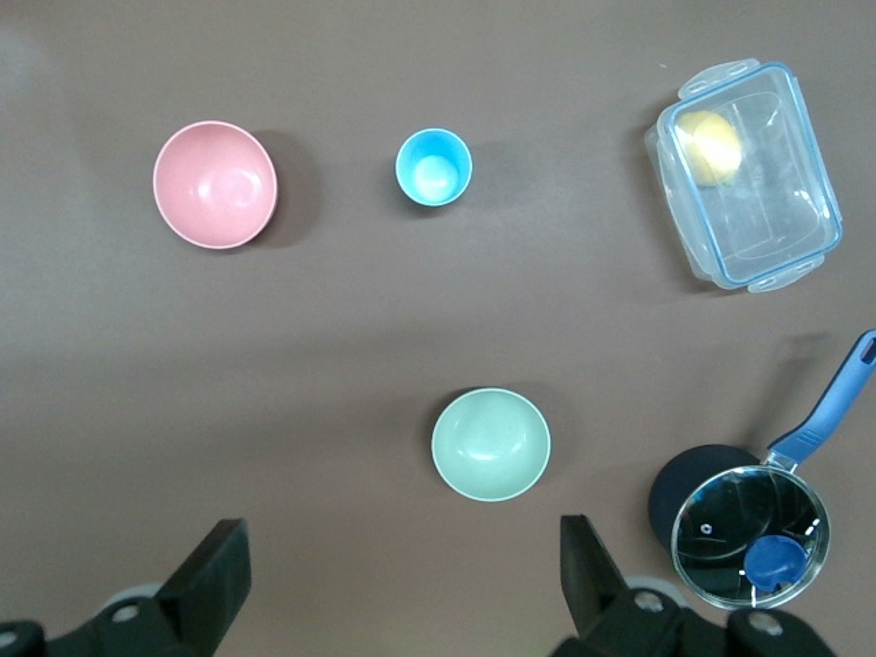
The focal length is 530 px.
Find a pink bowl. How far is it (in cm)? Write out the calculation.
Pixel: (214, 185)
Endpoints: (215, 121), (215, 248)
Size in the image = 248 − 121 = 127 px
True size ≈ 13.7 cm
Depth = focal length × true size / size in the image = 530 × 13.7 / 127 = 57.2 cm
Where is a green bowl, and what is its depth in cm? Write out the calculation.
Pixel: (492, 444)
Endpoints: (431, 444), (550, 444)
Size in the image = 550 − 431 = 119 px
True size ≈ 13.9 cm
Depth = focal length × true size / size in the image = 530 × 13.9 / 119 = 61.9 cm
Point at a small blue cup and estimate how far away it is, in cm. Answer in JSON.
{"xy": [434, 167], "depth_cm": 60.7}
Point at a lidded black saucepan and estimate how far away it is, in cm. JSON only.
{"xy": [746, 513], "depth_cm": 61.1}
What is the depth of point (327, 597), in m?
0.692
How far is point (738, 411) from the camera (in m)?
0.650
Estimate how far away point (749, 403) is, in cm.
64.8
